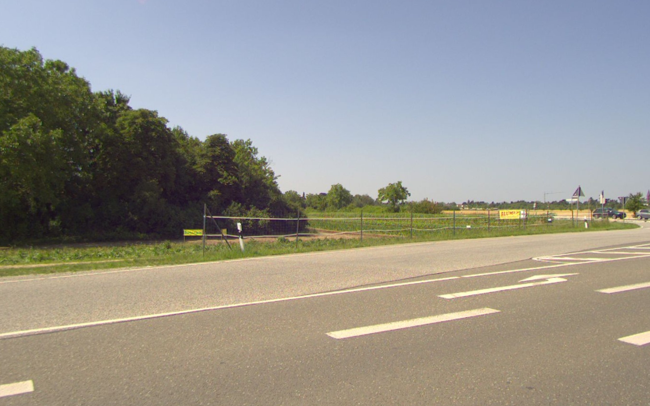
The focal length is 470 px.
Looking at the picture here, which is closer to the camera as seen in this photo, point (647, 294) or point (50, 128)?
point (647, 294)

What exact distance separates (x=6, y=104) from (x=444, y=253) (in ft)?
112

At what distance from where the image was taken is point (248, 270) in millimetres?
10049

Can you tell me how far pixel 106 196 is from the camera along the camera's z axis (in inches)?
1629

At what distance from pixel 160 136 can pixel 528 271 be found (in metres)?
40.0

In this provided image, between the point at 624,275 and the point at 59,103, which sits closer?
the point at 624,275

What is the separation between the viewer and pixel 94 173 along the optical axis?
4211 centimetres

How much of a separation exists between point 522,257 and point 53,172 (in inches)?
1326

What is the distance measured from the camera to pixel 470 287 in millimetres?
8131

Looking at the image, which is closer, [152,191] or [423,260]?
[423,260]

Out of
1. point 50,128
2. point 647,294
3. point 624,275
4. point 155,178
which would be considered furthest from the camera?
point 155,178

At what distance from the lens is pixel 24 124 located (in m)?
30.8

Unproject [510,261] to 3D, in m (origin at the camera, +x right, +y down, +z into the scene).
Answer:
(4.51, 1.36, 11.95)

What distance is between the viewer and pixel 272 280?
332 inches

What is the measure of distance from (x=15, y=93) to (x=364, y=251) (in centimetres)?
3431

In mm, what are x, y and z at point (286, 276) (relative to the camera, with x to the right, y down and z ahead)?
(-763, 1369, 9047)

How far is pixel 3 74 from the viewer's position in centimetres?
3345

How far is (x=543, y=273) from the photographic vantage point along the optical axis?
33.2 ft

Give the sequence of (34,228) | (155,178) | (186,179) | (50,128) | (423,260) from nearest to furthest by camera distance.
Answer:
(423,260), (50,128), (34,228), (155,178), (186,179)

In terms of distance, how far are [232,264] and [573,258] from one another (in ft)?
28.9

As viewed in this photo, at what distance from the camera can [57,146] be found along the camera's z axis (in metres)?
33.4

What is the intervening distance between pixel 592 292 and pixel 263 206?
42.2 m

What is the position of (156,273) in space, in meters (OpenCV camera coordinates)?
(-3.50, 1.41, 9.53)
